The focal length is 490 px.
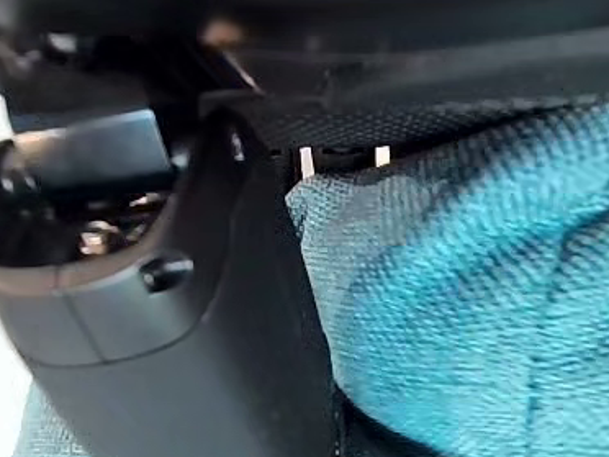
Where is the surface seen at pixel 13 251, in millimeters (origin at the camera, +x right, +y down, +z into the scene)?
(-31, 3, 57)

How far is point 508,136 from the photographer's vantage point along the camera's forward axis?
0.067 meters

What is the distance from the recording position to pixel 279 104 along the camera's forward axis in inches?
2.48

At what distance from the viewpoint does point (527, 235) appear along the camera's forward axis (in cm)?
6.7

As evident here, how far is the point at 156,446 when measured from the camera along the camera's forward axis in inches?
2.44

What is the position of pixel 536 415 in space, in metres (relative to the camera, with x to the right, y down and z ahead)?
(0.034, 0.027, 0.067)

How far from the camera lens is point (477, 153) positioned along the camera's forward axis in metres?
0.068

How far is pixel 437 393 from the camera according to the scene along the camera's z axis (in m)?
0.071

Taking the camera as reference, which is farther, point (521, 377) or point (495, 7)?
point (521, 377)

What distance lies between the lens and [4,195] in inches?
2.35

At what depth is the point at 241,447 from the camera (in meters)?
0.064

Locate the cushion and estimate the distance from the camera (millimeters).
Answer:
[534, 420], 67 millimeters

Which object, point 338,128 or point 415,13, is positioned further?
point 338,128

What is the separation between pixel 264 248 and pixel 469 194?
29mm
